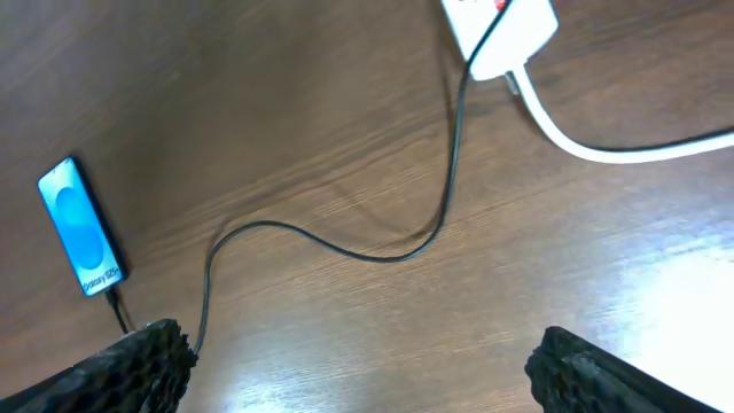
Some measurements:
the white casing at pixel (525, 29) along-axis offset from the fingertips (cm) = 22.4
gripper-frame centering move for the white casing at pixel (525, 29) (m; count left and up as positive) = (-0.115, 0.076)
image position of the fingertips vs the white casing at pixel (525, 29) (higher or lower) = lower
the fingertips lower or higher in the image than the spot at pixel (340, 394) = higher
